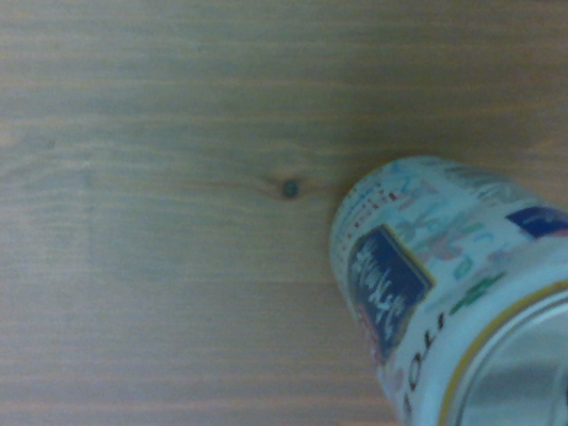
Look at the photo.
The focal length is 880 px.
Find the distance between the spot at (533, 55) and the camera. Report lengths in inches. Approx. 10.5 inches
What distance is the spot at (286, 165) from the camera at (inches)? Approx. 10.5 inches
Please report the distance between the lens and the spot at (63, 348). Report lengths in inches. Approx. 10.7 inches
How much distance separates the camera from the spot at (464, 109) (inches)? Approx. 10.5 inches
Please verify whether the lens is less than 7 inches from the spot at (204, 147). No
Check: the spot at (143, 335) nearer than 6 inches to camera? No
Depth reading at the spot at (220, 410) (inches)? Approx. 11.0 inches
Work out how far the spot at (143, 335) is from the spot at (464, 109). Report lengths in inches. Approx. 4.7 inches
